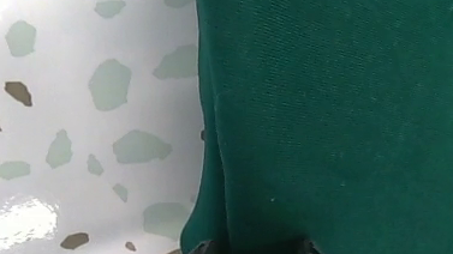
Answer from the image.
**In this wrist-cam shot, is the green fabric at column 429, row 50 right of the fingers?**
yes

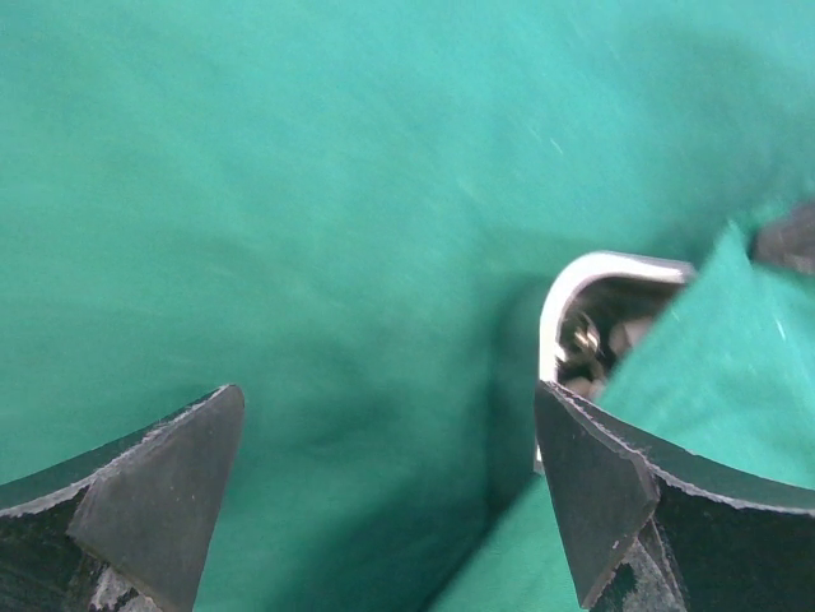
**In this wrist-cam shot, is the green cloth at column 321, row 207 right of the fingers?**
no

